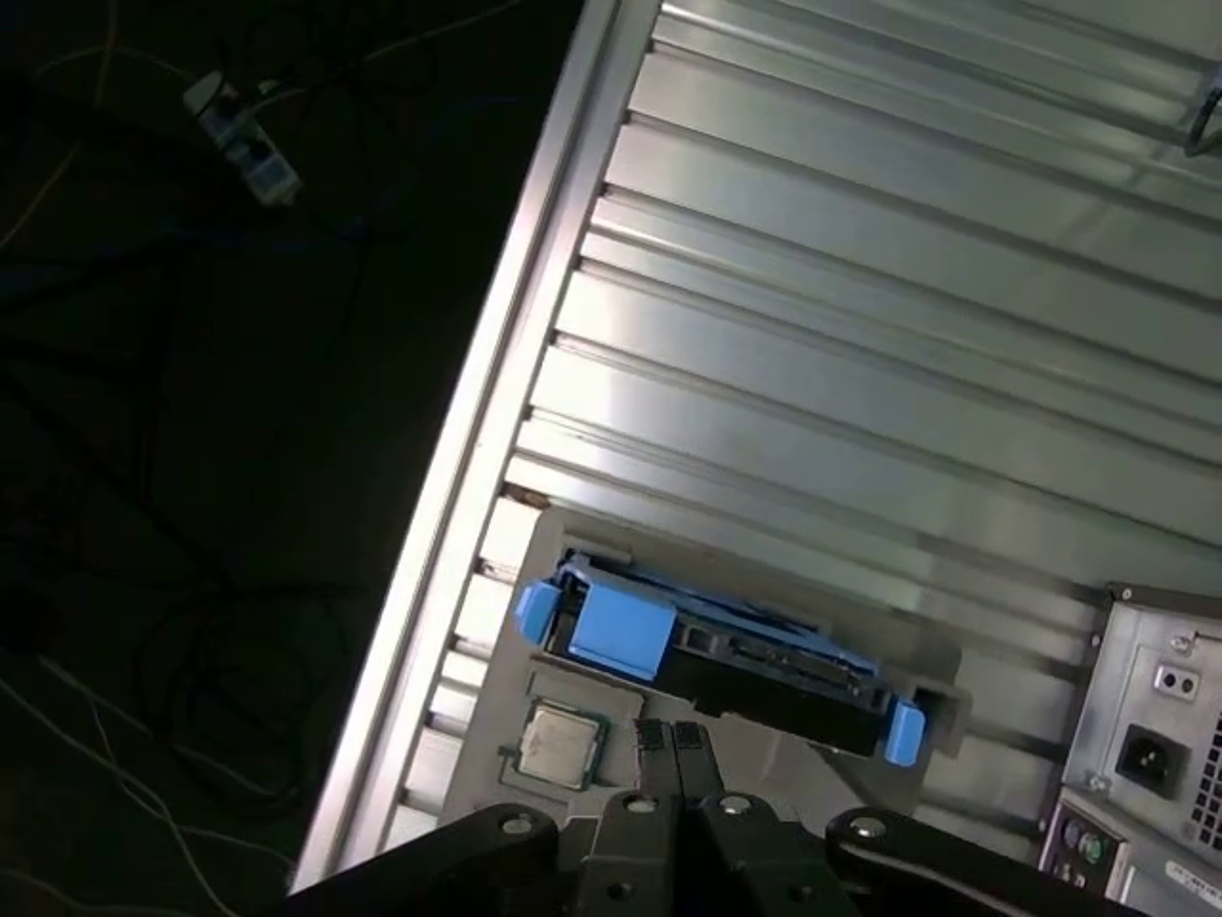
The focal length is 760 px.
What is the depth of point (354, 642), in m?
1.199
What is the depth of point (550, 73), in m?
1.235
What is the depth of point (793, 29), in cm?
38.8
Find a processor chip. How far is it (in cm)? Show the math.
Position in the image: (562, 740)
Opposite edges: (522, 734), (596, 757)
Span in pixels = √((596 − 522)² + (757 − 734)²) = 77 px
Actual span ≈ 3.7 cm
Distance from the camera = focal length × actual span / span in pixels = 760 × 3.7 / 77 = 36.5 cm
